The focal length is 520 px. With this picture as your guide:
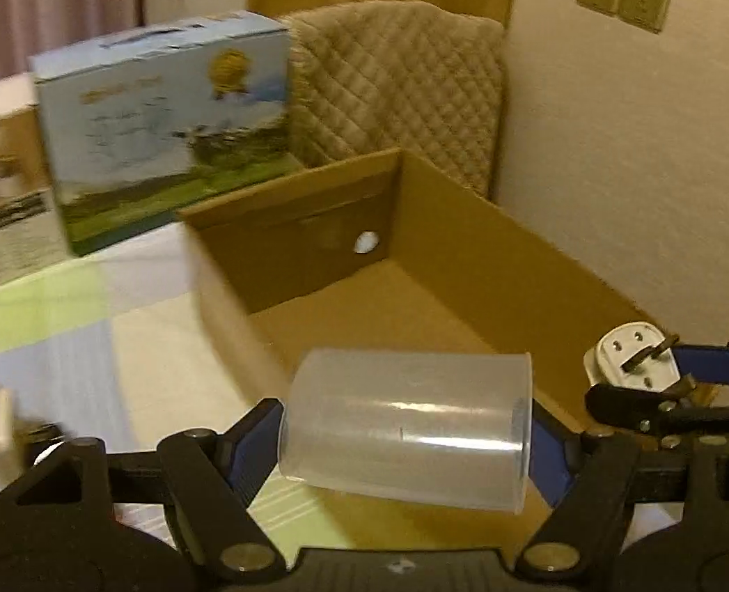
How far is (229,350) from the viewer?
1.203ft

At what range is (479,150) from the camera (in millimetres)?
890

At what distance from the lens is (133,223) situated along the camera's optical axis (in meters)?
0.530

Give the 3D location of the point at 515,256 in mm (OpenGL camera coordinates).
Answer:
(118, 31, -395)

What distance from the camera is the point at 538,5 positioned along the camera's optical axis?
78.5 cm

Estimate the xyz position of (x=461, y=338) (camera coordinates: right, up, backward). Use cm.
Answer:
(8.8, -3.9, -46.8)

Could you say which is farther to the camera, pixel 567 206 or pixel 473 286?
pixel 567 206

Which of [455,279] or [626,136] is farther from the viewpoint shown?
[626,136]

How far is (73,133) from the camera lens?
42.8cm

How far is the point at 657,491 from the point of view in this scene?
0.269ft

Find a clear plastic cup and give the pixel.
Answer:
[406,423]

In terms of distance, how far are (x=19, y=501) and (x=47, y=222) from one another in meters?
0.495

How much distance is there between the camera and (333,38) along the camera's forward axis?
64.9cm

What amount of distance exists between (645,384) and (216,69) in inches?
18.84

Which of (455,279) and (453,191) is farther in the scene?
(455,279)

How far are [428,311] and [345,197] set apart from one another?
13.3 centimetres

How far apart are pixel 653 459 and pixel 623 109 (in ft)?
2.659

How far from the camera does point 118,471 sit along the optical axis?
0.088 metres
